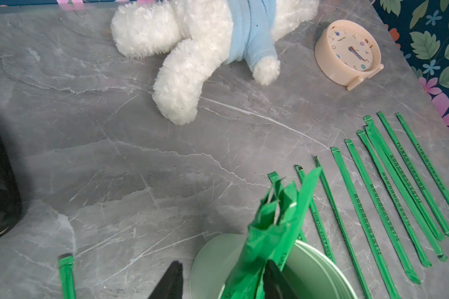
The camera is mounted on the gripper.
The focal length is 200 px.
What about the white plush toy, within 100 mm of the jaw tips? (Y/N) N.
